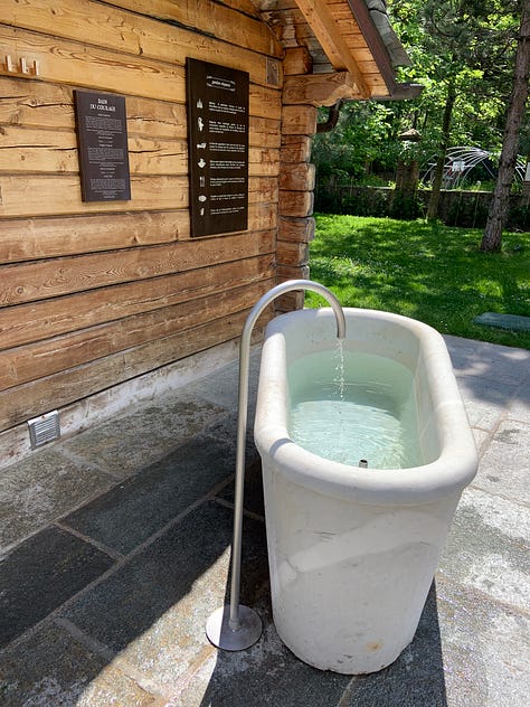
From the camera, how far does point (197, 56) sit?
11.2ft

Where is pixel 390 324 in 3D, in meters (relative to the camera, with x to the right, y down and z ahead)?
(0.73, -0.17, 3.13)

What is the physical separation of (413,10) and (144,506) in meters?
11.6

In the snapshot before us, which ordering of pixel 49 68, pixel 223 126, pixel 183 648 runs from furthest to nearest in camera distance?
1. pixel 223 126
2. pixel 49 68
3. pixel 183 648

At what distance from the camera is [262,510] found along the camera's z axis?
257cm

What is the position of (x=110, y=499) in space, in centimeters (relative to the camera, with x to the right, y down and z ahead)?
(-74, 70, 258)

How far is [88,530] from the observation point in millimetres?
2357

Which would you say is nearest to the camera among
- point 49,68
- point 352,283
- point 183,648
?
point 183,648

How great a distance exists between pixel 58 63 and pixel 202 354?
210 cm

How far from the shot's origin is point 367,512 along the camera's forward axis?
4.70 ft

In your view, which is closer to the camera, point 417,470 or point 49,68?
point 417,470

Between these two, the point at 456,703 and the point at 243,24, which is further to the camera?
the point at 243,24

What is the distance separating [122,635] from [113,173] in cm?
228

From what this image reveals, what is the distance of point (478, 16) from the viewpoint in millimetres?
9516

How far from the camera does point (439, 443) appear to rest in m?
1.72

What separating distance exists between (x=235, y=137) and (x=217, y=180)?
1.15 feet

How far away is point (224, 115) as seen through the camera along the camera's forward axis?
3662 mm

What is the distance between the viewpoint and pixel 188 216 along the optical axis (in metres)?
3.64

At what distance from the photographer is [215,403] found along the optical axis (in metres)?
3.66

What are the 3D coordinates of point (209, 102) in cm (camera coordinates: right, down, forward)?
(-36, -164, 353)

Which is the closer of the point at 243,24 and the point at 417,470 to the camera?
the point at 417,470

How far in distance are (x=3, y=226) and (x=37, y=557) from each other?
1485 mm

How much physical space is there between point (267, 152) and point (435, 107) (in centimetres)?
1062
